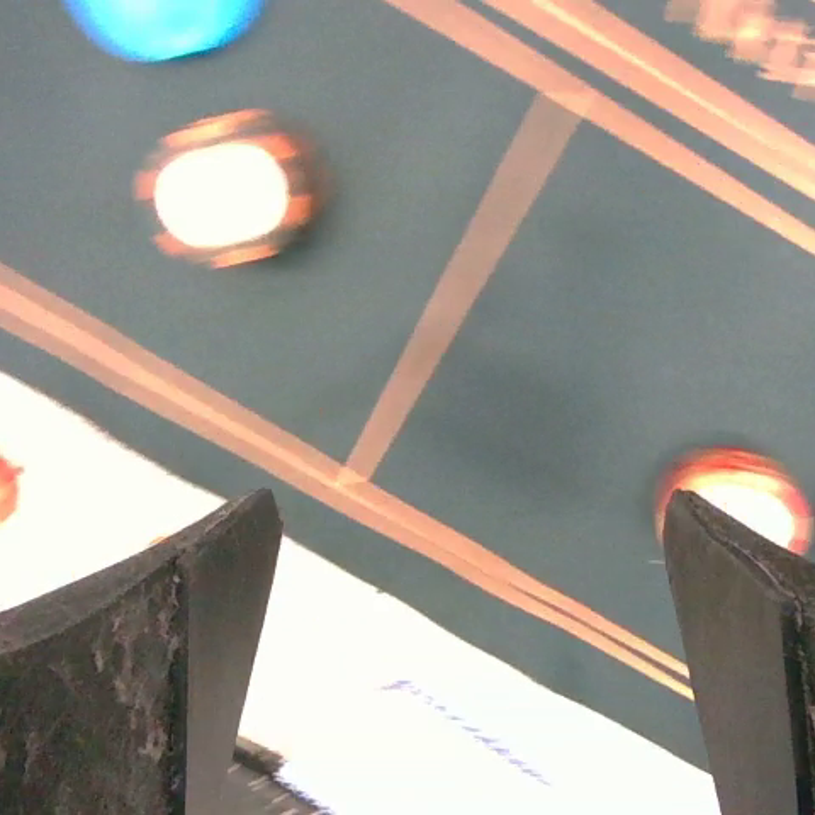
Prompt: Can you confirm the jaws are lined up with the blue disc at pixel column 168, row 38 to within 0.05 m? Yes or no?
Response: no

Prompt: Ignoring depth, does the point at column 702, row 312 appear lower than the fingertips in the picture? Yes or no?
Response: no

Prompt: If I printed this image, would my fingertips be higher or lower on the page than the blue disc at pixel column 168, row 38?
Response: lower

